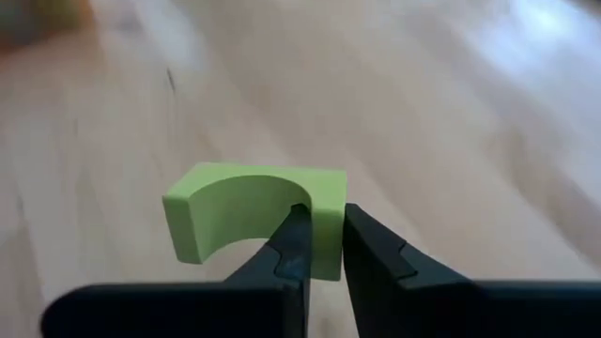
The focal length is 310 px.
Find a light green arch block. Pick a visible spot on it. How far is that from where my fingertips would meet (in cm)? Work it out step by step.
Where the fingertips would meet: at (329, 221), depth ≈ 10.9 cm
Light green arch block: at (252, 218), depth ≈ 11.8 cm
Forward = object depth − fingertip depth = 11.8 − 10.9 = 0.9 cm
Right of the fingertips ≈ -2.9 cm
Down from the fingertips ≈ 0.0 cm
Total distance = √(forward² + right² + down²) = √(0.9² + (-2.9)² + 0.0²) = 3.0 cm
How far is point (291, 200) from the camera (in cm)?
11.0
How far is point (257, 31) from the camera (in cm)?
31.4
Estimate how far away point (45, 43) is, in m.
0.300
